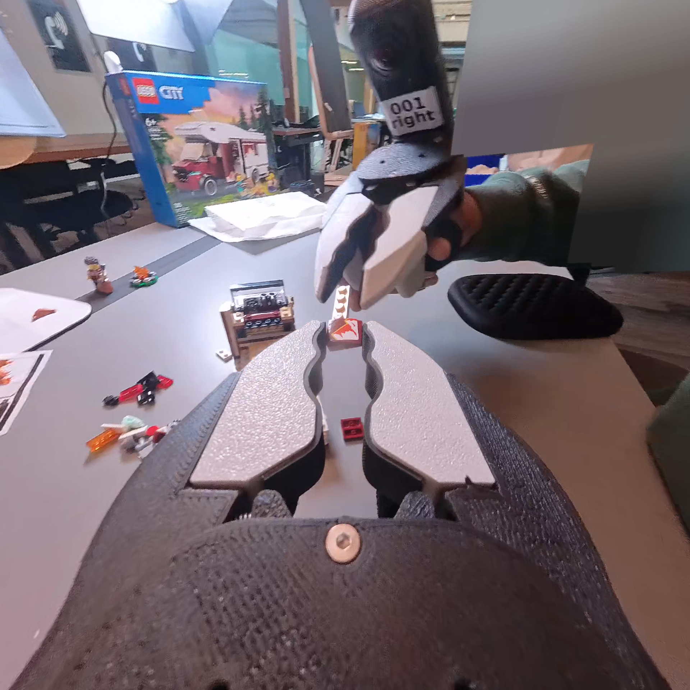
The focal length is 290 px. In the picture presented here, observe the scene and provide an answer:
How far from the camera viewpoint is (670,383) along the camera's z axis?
28.4 cm

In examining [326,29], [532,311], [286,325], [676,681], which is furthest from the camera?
[326,29]

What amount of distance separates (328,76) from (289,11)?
15.736 ft

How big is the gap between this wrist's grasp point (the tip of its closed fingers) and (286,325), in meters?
0.129

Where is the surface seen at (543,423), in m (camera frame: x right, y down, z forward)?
(0.158, 0.062, 0.230)

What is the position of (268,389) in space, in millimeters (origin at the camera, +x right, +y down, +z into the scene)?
(-23, 14, 88)

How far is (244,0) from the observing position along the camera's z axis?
3094mm

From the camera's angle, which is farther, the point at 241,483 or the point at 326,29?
the point at 326,29

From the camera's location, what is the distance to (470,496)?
6.1cm

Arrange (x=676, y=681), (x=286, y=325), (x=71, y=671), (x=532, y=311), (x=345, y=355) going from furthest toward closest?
(x=532, y=311) → (x=345, y=355) → (x=286, y=325) → (x=676, y=681) → (x=71, y=671)

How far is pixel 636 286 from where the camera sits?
83.07 inches

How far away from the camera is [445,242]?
18.4 centimetres

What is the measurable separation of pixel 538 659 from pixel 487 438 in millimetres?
40

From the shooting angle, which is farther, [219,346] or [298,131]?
[298,131]

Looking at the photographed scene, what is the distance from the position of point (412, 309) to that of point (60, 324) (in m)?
0.387

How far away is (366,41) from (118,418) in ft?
0.993

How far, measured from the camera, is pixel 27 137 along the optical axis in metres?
0.277

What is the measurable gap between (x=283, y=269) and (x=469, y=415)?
1.314 ft

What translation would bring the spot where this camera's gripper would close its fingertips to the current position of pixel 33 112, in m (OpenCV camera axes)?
(-0.301, -0.216, 0.137)

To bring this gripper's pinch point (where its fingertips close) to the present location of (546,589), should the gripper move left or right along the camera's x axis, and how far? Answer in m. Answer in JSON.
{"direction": "right", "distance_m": 0.031}

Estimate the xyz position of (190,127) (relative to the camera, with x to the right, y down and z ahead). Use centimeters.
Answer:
(-27.3, -38.6, 51.3)

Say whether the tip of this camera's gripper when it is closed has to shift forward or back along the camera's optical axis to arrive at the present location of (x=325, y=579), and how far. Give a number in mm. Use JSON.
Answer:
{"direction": "back", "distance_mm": 99}

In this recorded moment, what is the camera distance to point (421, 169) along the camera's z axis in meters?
0.193

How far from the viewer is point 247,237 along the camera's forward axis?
1.558 ft

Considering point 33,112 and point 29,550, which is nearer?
point 29,550

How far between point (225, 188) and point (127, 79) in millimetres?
199

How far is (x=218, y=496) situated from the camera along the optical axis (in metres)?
0.061
